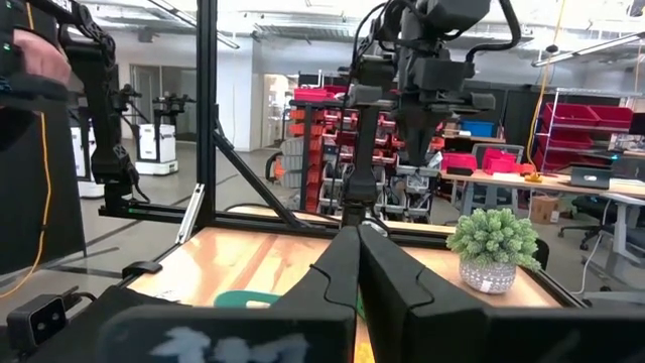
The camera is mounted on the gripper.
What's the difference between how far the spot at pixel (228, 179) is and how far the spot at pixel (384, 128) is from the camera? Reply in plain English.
That's about 1.60 m.

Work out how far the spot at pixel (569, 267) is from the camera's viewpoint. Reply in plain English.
2.66 m, roughly.

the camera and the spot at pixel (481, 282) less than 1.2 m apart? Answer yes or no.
yes

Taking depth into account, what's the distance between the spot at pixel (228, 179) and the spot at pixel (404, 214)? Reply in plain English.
That's roughly 2.33 m.

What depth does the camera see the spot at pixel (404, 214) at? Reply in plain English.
Maybe 2.38 m.

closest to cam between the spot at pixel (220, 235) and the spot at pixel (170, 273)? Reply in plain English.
The spot at pixel (170, 273) is the nearer one.

